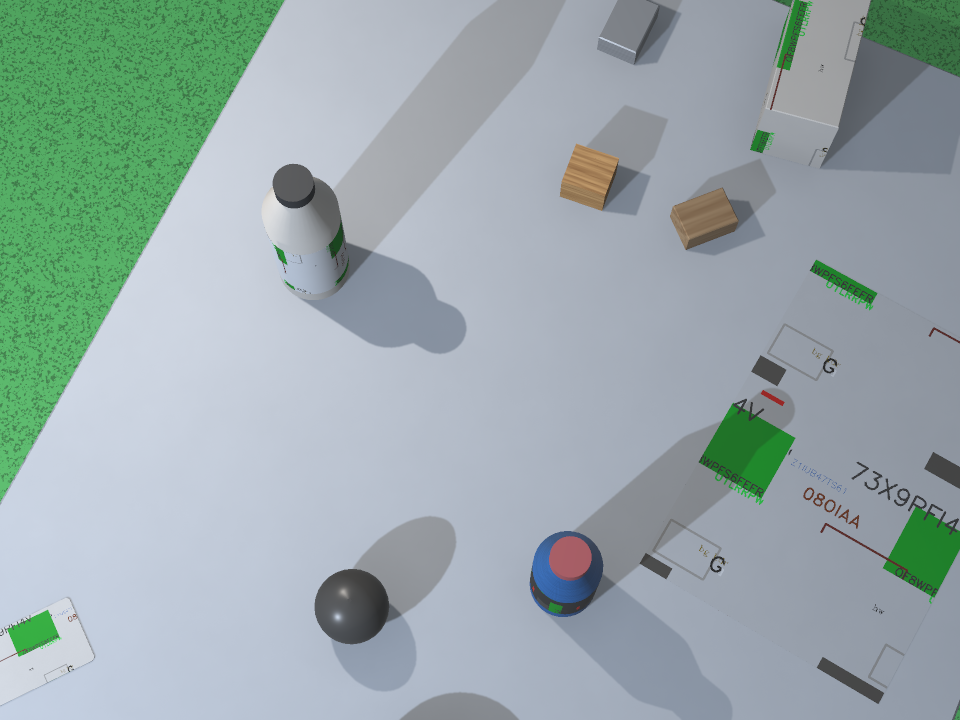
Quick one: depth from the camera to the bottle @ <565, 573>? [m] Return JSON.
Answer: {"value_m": 1.22}
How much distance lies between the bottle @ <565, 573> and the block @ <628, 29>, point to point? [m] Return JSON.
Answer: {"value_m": 0.49}
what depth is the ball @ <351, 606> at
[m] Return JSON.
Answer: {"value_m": 1.27}
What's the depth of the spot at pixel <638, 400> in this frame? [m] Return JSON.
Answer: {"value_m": 1.38}
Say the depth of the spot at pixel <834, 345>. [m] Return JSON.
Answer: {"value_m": 1.39}
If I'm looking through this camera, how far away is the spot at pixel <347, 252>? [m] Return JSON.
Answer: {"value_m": 1.38}
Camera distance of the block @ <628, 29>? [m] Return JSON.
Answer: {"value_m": 1.45}
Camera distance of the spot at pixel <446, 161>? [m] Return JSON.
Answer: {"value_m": 1.44}
